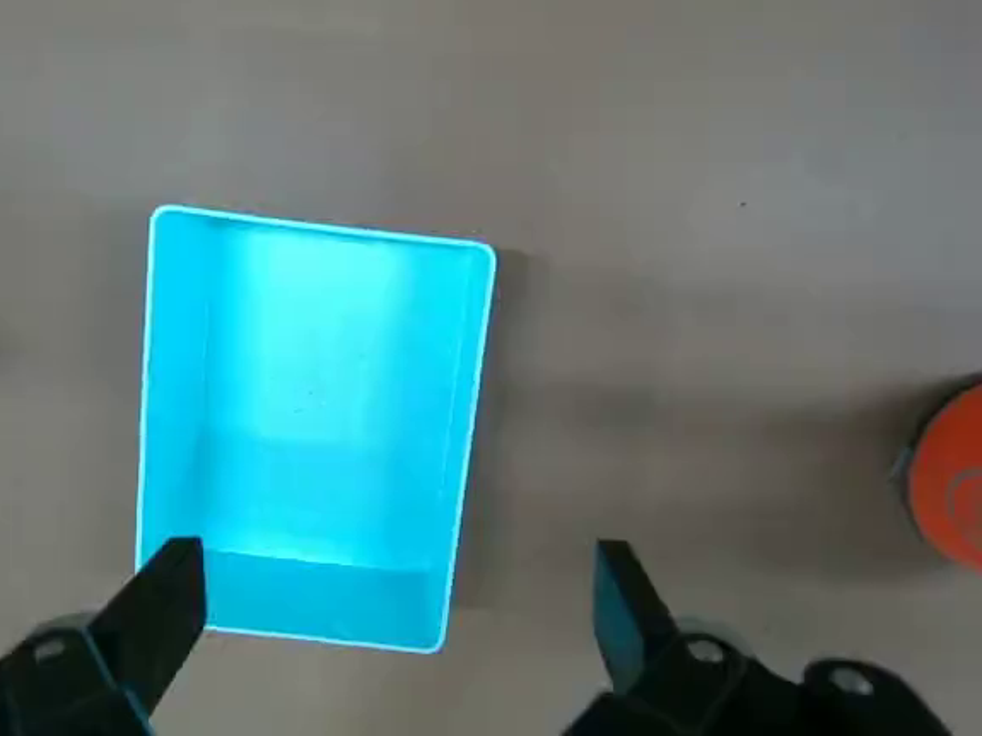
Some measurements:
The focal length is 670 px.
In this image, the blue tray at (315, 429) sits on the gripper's left.
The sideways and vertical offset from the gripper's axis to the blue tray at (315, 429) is 10.8 centimeters left and 8.7 centimeters down.
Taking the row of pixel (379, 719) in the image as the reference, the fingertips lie above it.
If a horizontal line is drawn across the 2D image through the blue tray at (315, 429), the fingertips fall below it.
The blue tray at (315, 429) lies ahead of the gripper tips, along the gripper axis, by 42.2 centimeters.
